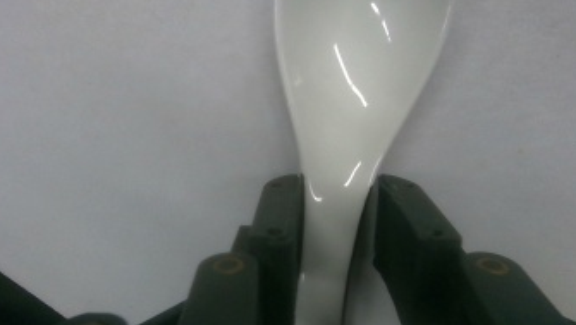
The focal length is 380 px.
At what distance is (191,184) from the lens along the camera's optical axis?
115mm

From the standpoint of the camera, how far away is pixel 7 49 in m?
0.118

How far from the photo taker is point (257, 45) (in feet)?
0.358

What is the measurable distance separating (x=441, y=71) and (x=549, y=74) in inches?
1.16

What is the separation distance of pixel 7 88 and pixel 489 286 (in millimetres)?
140

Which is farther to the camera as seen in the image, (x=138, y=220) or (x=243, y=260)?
(x=138, y=220)

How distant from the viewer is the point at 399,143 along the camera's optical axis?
4.21 inches

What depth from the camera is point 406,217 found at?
0.071 m

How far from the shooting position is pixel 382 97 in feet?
0.282

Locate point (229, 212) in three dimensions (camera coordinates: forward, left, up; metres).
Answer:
(0.115, 0.018, -0.015)

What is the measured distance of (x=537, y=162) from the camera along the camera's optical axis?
10.3 cm

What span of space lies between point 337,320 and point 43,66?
0.113 m

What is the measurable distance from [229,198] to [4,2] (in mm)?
89

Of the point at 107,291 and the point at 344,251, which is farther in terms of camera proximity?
the point at 107,291

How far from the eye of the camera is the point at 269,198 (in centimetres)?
8.2

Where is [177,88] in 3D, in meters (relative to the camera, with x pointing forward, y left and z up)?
(0.113, 0.032, 0.022)

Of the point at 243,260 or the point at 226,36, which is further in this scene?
the point at 226,36

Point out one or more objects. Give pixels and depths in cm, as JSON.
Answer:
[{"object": "white spoon", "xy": [353, 83], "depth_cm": 8.6}]
